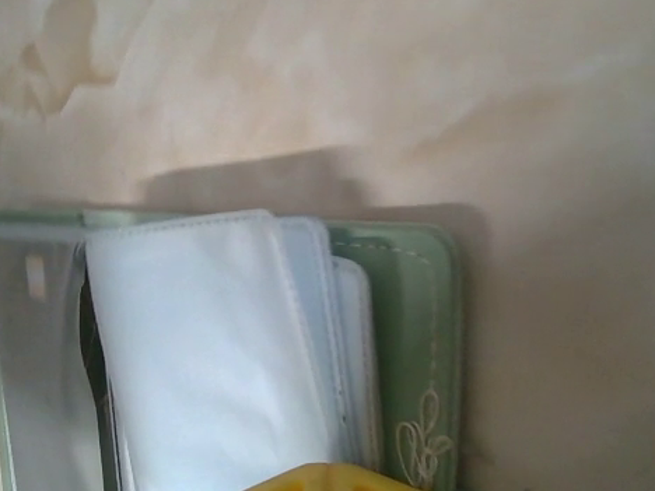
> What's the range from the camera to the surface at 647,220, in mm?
65
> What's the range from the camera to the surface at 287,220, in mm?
97
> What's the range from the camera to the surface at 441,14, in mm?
79
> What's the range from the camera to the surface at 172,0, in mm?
113
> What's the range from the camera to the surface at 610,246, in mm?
68
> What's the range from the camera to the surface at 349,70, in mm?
89
